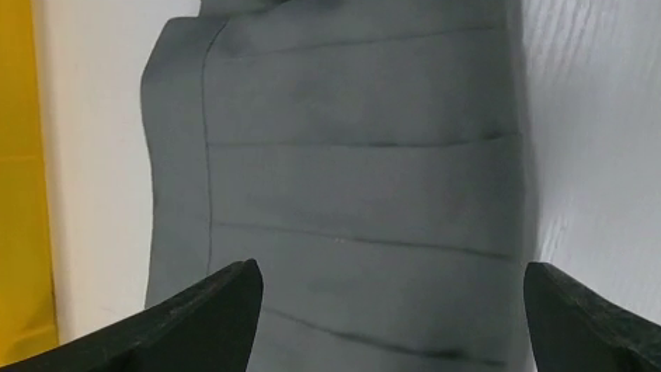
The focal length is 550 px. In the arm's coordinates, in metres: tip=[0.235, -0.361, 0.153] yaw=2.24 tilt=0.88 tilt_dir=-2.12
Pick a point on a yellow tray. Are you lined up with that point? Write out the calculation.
Yellow tray: at (4, 225)
Going straight down, the gripper lands at: (479, 234)
Offset right in the picture ≈ -0.339 m
Offset up in the picture ≈ -0.007 m
Picture right, in the arm's axes = (cos(yaw), sin(yaw)) = (cos(2.24), sin(2.24)) = (-0.620, 0.784)
Picture up, in the arm's axes = (-sin(yaw), cos(yaw)) = (-0.784, -0.620)
Move = offset right × picture right + offset up × picture up = -0.339 × (-0.620, 0.784) + (-0.007) × (-0.784, -0.620) = (0.216, -0.261) m
Goal = tip + move = (0.235, -0.361) + (0.216, -0.261) = (0.451, -0.622) m
Distance to move = √(0.216² + (-0.261)²) = 0.339 m
Lined up (within 0.02 m)? 0.339 ≥ 0.02, so no
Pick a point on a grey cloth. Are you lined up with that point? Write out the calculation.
Grey cloth: at (331, 115)
Going straight down, the gripper lands at: (479, 234)
Offset right in the picture ≈ -0.060 m
Offset up in the picture ≈ 0.050 m
Picture right, in the arm's axes = (cos(yaw), sin(yaw)) = (cos(2.24), sin(2.24)) = (-0.620, 0.784)
Picture up, in the arm's axes = (-sin(yaw), cos(yaw)) = (-0.784, -0.620)
Move = offset right × picture right + offset up × picture up = -0.060 × (-0.620, 0.784) + 0.050 × (-0.784, -0.620) = (-0.002, -0.078) m
Goal = tip + move = (0.235, -0.361) + (-0.002, -0.078) = (0.233, -0.439) m
Distance to move = √((-0.002)² + (-0.078)²) = 0.078 m
Lined up (within 0.02 m)? 0.078 ≥ 0.02, so no
